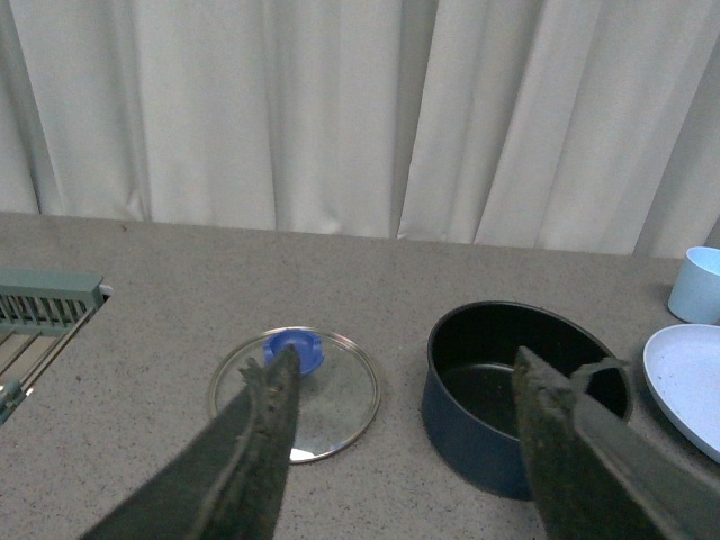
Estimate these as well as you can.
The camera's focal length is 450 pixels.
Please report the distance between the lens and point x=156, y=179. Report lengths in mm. Somewhere near 685 mm.
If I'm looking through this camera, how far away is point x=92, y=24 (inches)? It's about 22.8 in away.
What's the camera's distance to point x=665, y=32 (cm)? About 55.5 cm from the camera.
